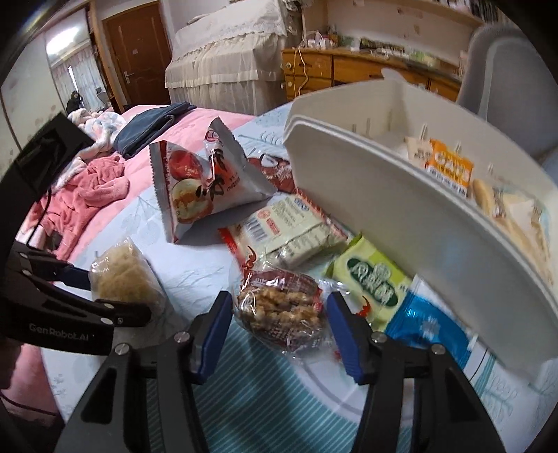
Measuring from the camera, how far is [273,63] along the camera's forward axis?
3.300 ft

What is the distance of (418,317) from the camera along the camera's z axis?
115 mm

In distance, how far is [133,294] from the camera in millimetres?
132

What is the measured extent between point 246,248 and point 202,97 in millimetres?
1872

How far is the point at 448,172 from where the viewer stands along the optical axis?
0.464ft

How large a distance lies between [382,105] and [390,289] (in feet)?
0.833

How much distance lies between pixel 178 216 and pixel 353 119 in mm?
214

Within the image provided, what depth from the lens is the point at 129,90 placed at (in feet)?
6.281

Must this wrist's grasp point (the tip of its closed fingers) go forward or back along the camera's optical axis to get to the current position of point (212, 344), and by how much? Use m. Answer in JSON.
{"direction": "back", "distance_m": 0.051}

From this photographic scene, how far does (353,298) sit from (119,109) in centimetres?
314.4

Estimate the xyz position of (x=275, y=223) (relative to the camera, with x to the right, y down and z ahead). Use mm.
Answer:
(-4, -15, 181)

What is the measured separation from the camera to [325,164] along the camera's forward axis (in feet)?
0.511

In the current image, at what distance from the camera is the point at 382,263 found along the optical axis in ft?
0.477

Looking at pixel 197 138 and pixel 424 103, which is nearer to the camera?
pixel 424 103

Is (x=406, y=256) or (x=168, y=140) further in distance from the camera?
(x=168, y=140)

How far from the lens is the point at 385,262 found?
0.146 metres

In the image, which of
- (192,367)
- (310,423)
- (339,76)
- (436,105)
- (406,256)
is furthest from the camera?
(339,76)

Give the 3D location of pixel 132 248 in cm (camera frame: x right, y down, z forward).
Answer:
(-13.0, 0.7, 15.6)

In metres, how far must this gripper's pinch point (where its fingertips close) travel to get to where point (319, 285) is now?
0.025

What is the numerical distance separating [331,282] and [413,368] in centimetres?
8.2

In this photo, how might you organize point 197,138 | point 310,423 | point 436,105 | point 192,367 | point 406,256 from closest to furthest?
point 192,367 < point 310,423 < point 406,256 < point 436,105 < point 197,138

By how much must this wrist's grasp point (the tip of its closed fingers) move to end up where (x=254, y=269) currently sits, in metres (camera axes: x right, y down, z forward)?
(-0.018, -0.018, 0.008)

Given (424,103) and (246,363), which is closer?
(246,363)

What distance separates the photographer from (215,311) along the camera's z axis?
0.096 meters

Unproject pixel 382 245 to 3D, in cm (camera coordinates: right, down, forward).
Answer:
(8.4, 0.4, 16.2)

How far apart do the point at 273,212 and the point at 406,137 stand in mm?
257

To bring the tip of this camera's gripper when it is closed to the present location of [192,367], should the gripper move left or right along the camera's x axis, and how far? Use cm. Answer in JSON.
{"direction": "left", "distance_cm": 3.3}
